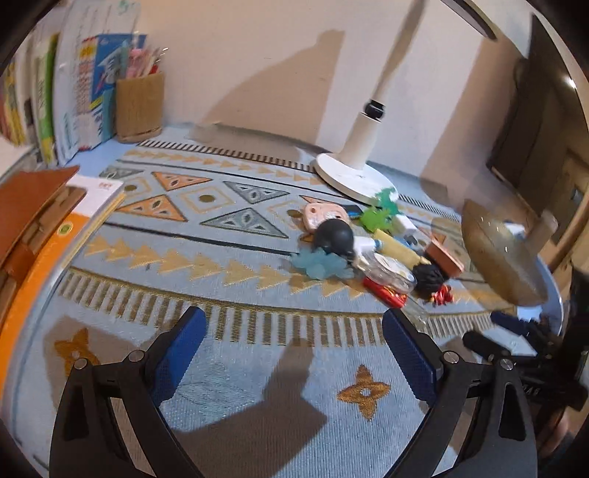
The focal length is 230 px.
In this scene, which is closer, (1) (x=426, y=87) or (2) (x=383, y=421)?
(2) (x=383, y=421)

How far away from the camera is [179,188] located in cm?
23.2

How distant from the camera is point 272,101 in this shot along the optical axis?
1.183ft

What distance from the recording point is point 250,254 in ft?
0.633

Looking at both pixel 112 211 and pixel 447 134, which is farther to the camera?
pixel 447 134

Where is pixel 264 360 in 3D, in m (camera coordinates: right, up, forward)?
(-0.017, -0.073, 0.130)

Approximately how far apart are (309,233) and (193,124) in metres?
0.343

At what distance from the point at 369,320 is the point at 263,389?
0.105 metres

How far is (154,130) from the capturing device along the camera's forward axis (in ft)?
1.025

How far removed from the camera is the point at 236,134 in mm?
386

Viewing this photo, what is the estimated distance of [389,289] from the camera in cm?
19.2

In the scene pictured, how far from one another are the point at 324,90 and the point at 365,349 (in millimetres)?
417

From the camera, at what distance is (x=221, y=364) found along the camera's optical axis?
0.120 m

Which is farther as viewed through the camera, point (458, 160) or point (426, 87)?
point (458, 160)

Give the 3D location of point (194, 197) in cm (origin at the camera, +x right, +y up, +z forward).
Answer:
(-10.7, 5.3, 22.8)

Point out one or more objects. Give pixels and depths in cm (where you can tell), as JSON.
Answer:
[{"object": "orange book", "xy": [54, 250]}, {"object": "brown pen holder", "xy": [140, 103], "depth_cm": 25.8}]

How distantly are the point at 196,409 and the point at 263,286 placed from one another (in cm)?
10.4

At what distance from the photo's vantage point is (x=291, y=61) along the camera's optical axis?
30.7 centimetres
